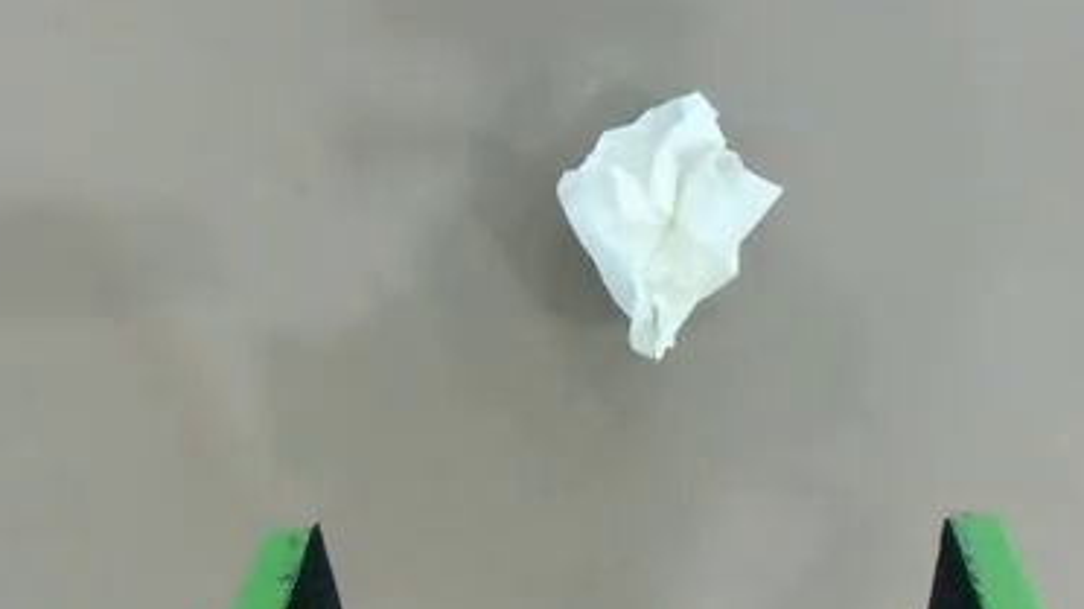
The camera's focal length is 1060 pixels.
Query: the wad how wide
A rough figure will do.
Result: 5 centimeters wide.
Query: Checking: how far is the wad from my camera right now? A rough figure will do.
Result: Looks like 26 centimeters.
